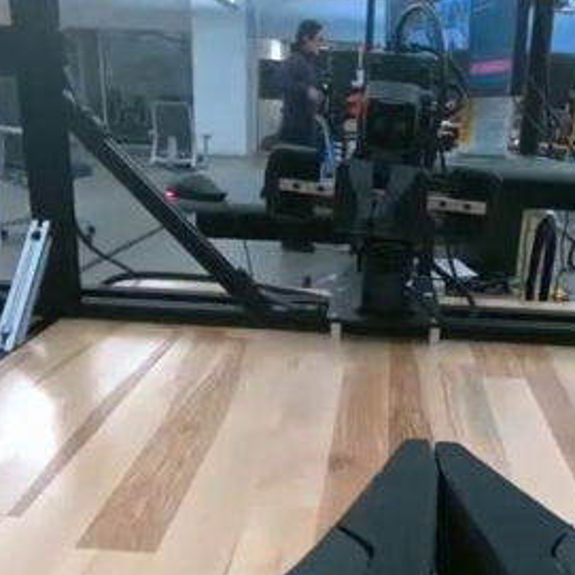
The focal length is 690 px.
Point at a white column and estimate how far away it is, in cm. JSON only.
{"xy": [223, 41], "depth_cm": 468.6}
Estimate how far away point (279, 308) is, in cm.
76.0
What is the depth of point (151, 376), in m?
0.622
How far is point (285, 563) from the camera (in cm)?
38.4
